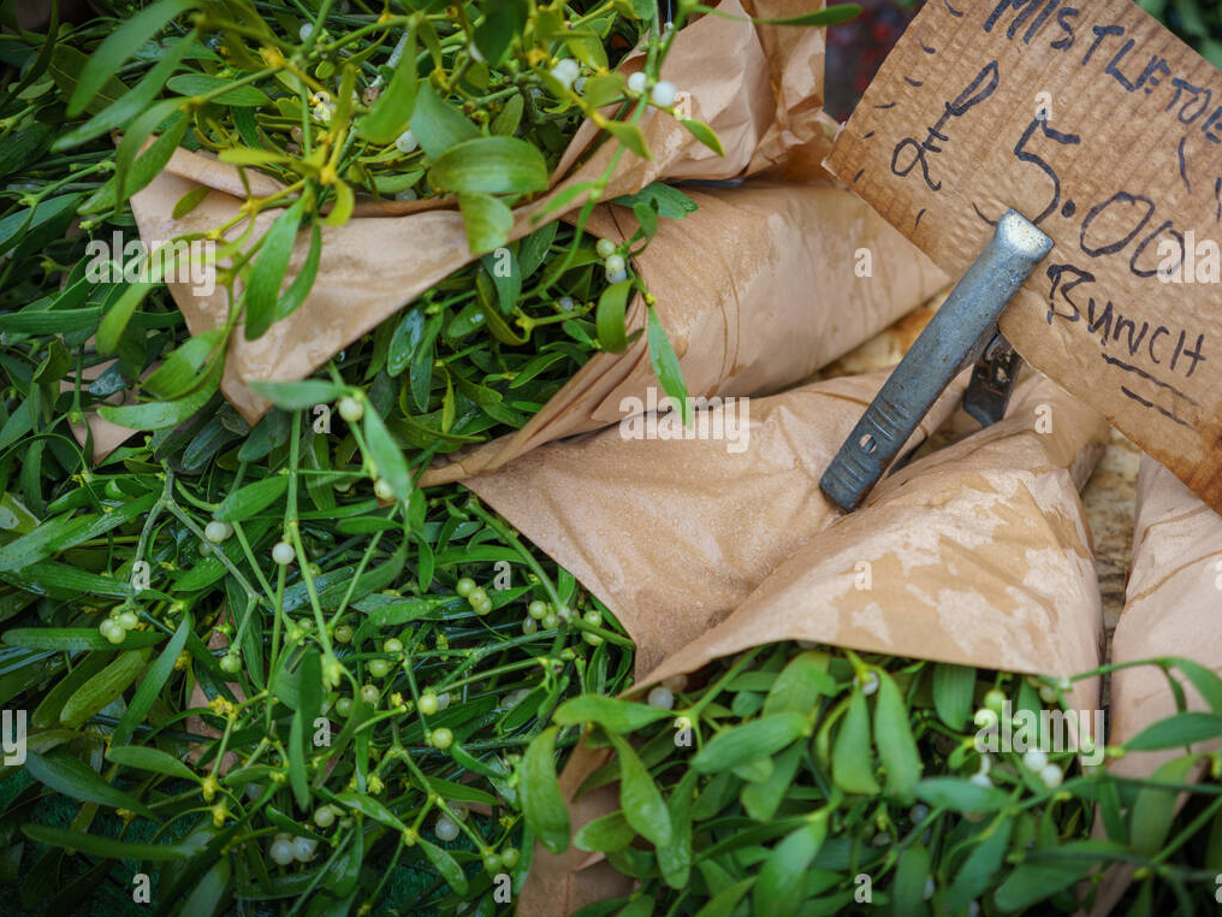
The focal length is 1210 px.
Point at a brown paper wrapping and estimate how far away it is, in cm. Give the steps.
Pixel: (925, 592)
Opposite edges: (517, 911), (1104, 442)
Span in pixels = sqrt((1104 - 517)^2 + (911 - 442)^2) = 751 px
Real span ≈ 30.0 cm
Distance from the camera = focal length * real span / span in pixels = 1210 * 30.0 / 751 = 48.3 cm
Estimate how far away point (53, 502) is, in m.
0.518
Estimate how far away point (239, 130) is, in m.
0.491
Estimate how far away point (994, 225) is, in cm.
52.7
